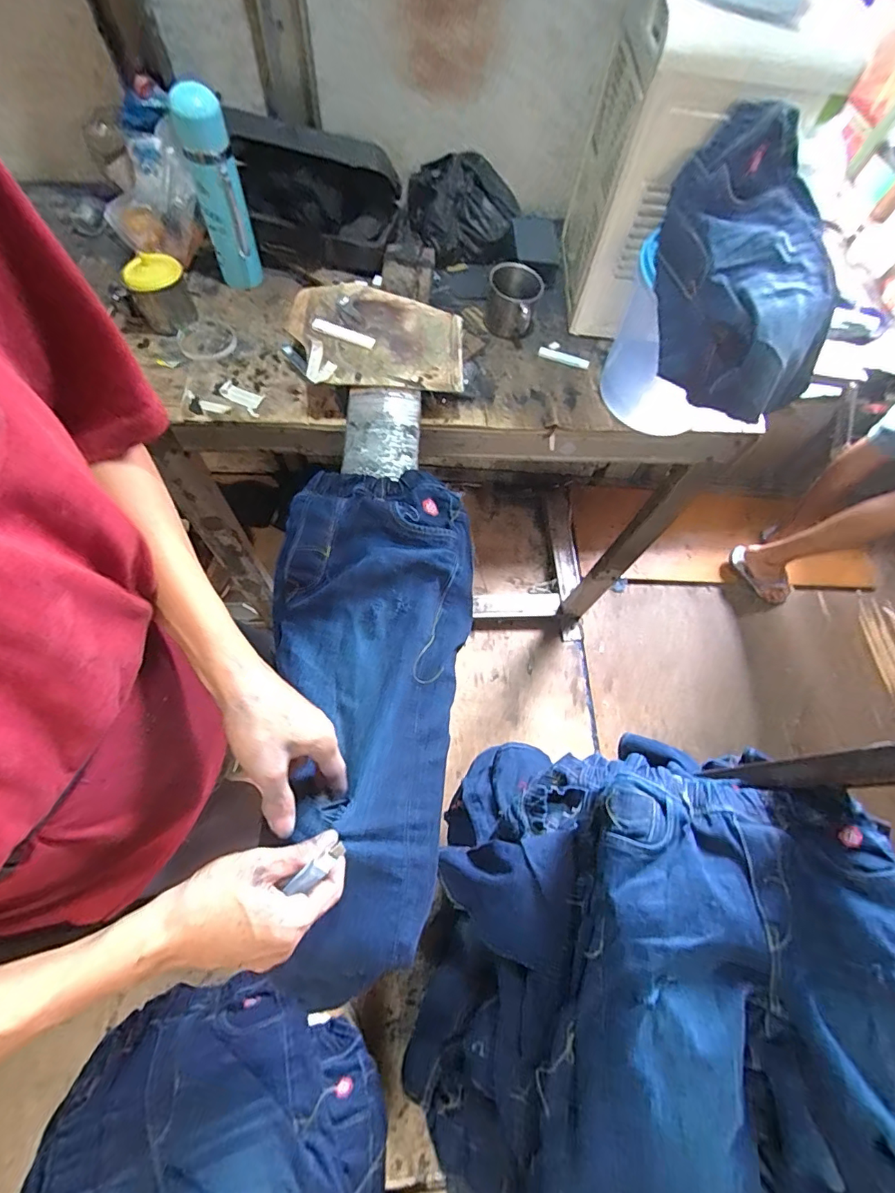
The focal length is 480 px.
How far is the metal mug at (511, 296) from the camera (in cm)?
77.3
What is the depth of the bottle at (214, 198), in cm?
69.3
